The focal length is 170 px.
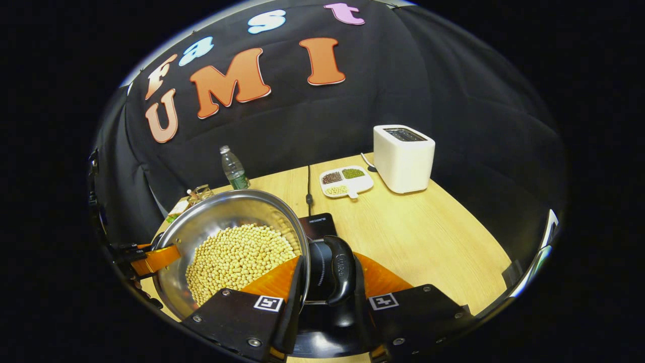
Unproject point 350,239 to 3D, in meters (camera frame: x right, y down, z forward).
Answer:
(0.059, 0.129, 0.321)

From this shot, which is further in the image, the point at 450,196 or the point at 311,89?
the point at 311,89

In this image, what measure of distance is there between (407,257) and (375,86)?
2.462 ft

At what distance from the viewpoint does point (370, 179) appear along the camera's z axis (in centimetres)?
47.8

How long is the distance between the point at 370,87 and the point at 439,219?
662 mm

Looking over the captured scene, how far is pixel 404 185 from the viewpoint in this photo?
0.369 m

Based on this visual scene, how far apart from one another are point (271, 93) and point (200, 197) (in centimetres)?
55.3

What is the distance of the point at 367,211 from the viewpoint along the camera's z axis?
1.260 ft

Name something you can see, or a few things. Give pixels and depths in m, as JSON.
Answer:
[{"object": "white toaster", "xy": [403, 158], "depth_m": 0.325}, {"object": "induction cooktop", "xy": [316, 224], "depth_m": 0.320}]

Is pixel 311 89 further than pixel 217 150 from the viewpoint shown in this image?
No

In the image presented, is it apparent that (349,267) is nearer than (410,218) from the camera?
Yes

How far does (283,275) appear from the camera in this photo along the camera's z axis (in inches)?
3.87

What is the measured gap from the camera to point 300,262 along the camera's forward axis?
117mm

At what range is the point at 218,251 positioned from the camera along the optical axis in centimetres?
19.9

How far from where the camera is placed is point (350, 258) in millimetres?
119

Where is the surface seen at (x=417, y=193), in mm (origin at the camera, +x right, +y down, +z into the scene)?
(256, 25, 386)

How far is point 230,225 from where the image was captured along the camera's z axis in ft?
0.798

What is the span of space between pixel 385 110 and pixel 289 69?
0.487 meters
